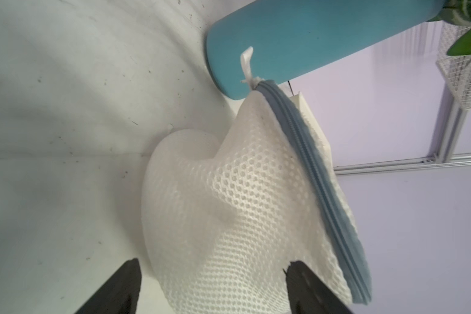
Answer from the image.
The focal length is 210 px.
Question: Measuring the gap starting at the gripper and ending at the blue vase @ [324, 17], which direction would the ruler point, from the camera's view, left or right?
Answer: right

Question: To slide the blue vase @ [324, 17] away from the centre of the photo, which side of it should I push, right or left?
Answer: left

